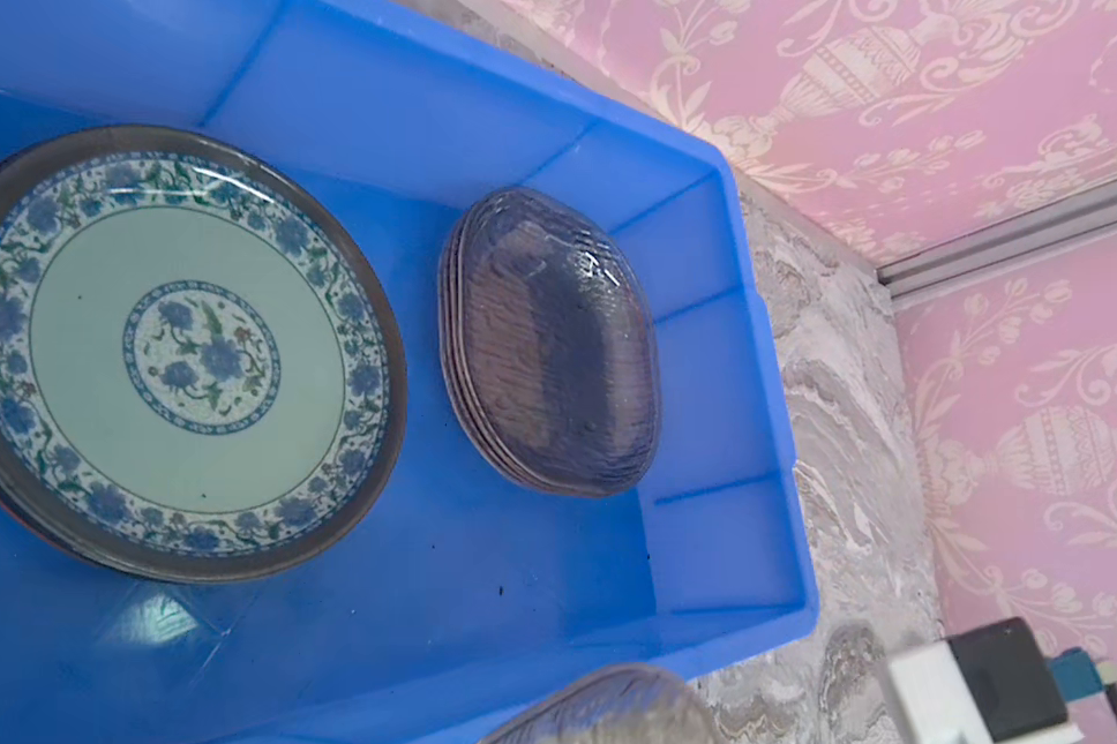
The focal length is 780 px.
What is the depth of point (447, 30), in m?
0.292
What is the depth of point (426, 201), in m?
0.390
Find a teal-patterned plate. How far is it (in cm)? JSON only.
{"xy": [162, 352], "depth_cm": 26.5}
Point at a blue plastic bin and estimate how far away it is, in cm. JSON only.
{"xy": [77, 712], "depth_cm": 24.3}
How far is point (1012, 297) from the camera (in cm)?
79.3
